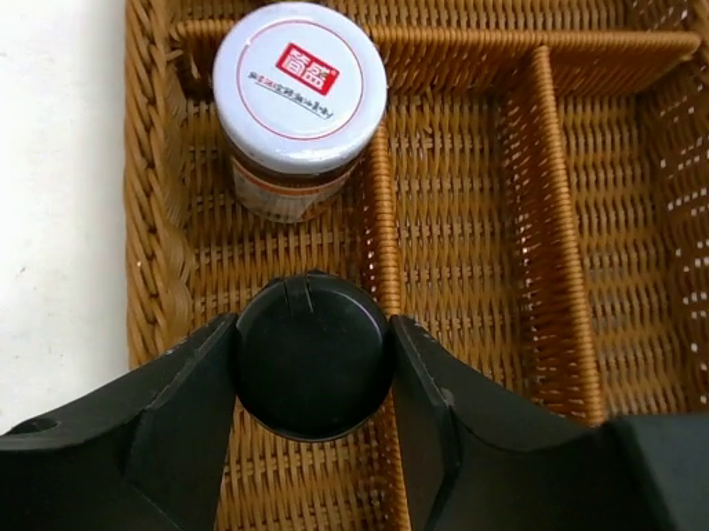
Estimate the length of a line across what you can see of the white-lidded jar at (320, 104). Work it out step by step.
Physical span ≈ 5.9 cm
Endpoints: (222, 126), (385, 91)
Apparent span = √((385 − 222)² + (126 − 91)²) = 167 px
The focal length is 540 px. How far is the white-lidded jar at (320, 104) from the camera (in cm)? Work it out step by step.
Distance from the camera = focal length × physical span ÷ apparent span = 540 × 5.9 ÷ 167 = 19.1 cm
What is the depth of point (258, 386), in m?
0.131
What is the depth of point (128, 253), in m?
0.212
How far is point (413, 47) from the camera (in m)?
0.248
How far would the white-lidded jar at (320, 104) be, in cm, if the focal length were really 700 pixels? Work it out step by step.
Distance from the camera = focal length × physical span ÷ apparent span = 700 × 5.9 ÷ 167 = 24.7 cm
